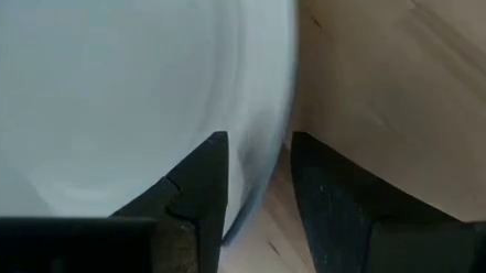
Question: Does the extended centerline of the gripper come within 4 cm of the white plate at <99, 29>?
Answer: no

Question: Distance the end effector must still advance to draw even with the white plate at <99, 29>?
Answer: 51 mm

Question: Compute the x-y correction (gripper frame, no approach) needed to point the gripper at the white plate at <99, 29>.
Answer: left by 66 mm, then up by 27 mm

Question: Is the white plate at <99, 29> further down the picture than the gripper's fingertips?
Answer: no

